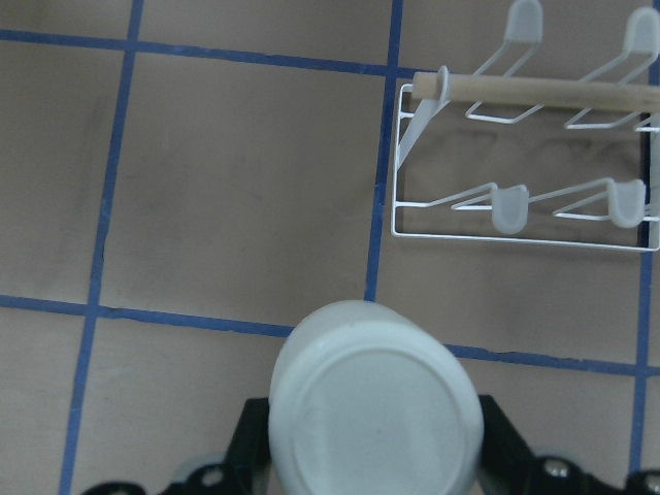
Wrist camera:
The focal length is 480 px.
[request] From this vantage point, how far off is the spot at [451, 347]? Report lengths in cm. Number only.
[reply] 41.2
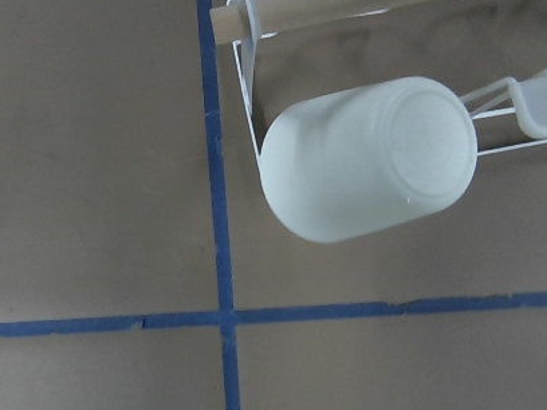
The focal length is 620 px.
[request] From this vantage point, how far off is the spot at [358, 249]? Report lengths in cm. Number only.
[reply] 41.1
